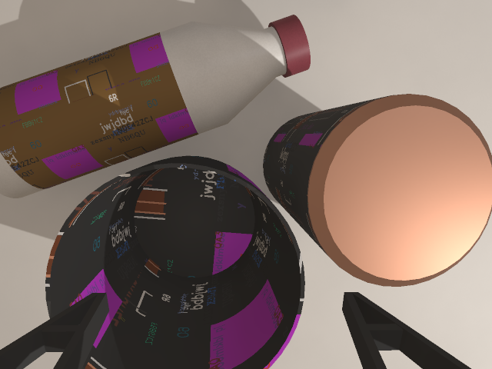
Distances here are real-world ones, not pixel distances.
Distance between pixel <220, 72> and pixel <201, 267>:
12.6cm
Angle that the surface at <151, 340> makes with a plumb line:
1 degree
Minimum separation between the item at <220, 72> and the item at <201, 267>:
0.8cm
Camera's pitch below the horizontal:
81 degrees
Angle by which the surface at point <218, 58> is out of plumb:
66 degrees
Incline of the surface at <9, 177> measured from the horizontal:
38 degrees
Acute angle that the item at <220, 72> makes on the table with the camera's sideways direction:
20 degrees
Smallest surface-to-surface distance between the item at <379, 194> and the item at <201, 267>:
0.6cm
